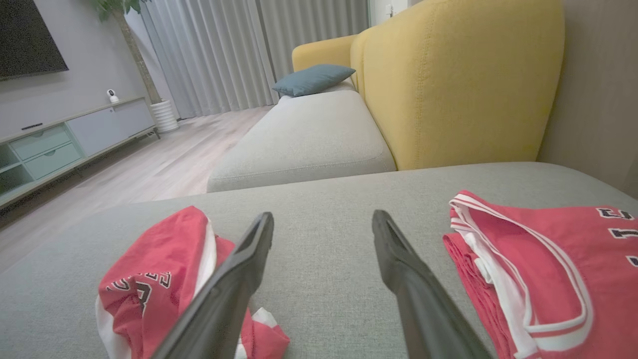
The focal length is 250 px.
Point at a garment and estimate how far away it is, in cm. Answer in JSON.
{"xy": [546, 261], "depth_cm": 21.7}
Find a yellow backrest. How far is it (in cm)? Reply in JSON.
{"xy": [455, 64], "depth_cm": 46.8}
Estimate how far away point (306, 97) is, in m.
1.515
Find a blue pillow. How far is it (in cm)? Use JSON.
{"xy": [311, 80], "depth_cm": 163.0}
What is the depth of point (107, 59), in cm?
264.9
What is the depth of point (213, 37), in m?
3.310
